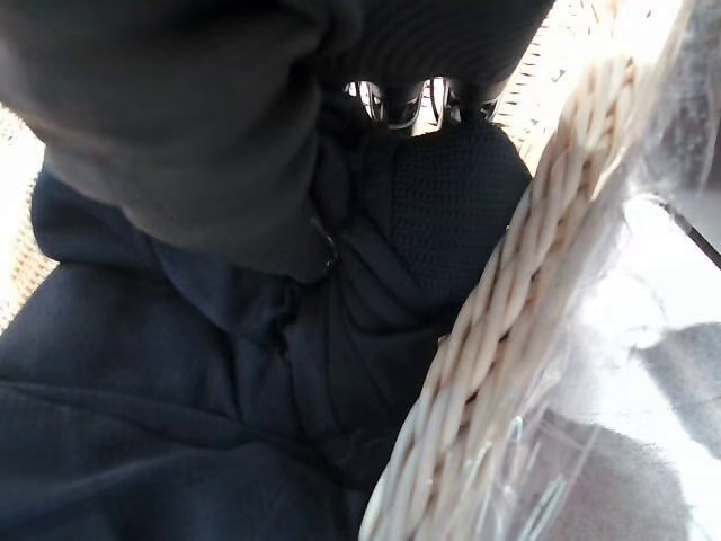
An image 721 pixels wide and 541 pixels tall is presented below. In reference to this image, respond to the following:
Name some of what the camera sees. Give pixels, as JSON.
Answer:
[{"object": "cloth", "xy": [225, 373]}]

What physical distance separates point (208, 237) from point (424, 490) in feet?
0.332

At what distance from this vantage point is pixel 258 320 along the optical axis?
11.3 centimetres

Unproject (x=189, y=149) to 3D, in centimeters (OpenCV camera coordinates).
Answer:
(-2.7, -2.4, 6.3)

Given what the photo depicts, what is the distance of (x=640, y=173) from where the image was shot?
15.1 cm

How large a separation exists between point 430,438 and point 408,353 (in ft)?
0.086

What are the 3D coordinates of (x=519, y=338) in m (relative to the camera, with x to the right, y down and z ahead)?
(0.053, 0.015, 0.107)

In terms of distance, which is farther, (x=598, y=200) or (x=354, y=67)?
(x=598, y=200)

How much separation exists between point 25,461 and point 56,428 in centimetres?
1.1

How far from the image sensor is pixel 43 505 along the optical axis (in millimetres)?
93

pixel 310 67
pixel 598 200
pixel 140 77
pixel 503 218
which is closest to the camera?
pixel 140 77

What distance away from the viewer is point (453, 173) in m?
0.098

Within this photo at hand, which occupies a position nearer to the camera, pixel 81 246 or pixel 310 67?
pixel 310 67

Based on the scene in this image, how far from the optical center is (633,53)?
0.492ft

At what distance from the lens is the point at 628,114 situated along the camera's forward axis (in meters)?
0.145

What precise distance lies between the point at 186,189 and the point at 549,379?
114mm

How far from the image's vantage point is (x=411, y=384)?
0.396 ft

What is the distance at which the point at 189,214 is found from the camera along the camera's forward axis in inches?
3.09
